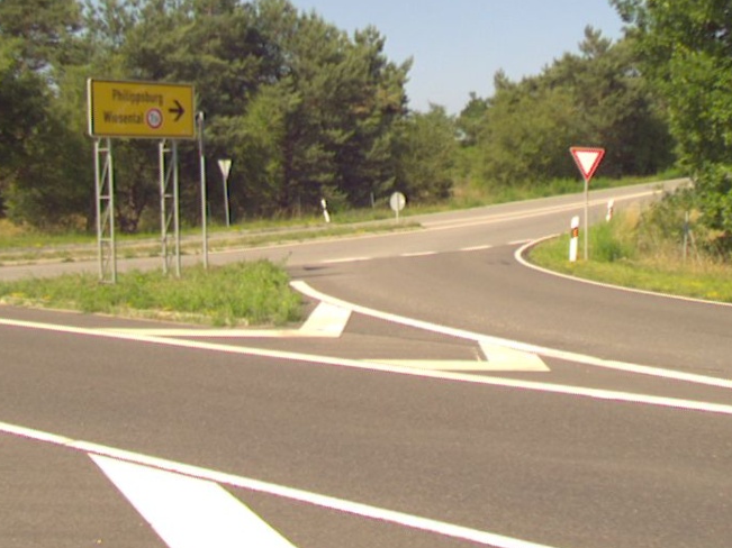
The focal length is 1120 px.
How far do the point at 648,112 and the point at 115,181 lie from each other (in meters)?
39.9

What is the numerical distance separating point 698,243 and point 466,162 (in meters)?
42.6

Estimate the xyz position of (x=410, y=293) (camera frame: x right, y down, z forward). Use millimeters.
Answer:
(731, 298, 18468)

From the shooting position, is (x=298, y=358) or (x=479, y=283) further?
(x=479, y=283)

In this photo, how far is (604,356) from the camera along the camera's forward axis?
1100 centimetres

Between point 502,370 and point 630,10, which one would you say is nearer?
point 502,370

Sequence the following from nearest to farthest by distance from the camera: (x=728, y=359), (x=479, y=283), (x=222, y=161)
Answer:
(x=728, y=359) < (x=479, y=283) < (x=222, y=161)

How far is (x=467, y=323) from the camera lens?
45.5 feet

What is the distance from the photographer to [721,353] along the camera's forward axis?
1119 cm

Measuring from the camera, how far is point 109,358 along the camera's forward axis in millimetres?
10903

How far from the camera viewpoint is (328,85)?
2244 inches

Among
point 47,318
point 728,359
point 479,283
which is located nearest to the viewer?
point 728,359

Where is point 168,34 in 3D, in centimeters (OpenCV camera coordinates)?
(-862, -1010, 4779)

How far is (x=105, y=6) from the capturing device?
46467 millimetres

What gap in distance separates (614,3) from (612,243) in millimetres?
6885

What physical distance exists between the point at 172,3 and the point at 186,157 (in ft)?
44.2

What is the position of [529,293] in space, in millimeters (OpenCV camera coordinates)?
(2653, 291, 18598)

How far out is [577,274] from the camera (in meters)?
22.8

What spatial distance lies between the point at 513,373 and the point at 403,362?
1.11 m

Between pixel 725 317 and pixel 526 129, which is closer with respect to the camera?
pixel 725 317

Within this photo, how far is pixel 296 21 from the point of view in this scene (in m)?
58.5

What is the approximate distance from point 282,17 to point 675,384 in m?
51.9

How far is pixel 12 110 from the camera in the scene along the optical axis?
37.6 metres
